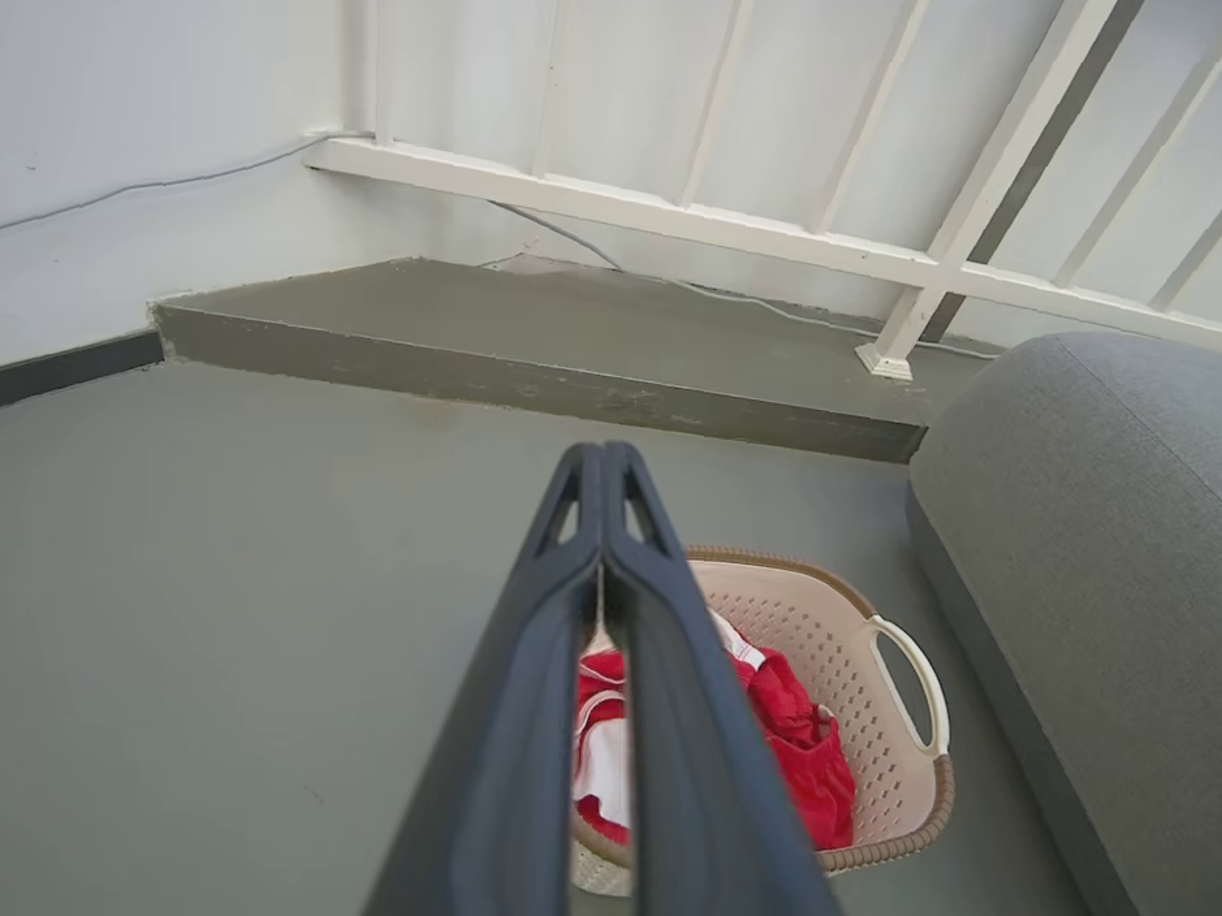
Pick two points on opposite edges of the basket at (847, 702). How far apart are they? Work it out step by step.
Real size ≈ 21.7 cm
Opposite edges: (785, 558), (913, 852)
Size in the image = √((913 − 785)² + (852 − 558)²) = 321 px
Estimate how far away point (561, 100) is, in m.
0.745
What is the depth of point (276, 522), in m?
0.621
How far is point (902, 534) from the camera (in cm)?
80.1
